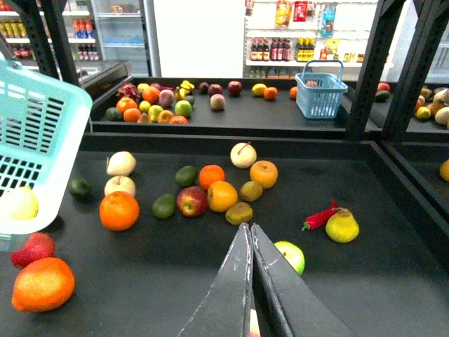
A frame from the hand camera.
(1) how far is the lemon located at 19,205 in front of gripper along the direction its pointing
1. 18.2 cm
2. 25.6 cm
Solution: 2
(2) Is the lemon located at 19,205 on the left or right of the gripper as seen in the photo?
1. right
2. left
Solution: 2
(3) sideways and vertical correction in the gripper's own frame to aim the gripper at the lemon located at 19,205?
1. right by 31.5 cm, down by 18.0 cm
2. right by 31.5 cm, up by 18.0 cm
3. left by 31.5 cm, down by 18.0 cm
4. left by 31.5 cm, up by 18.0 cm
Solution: 3
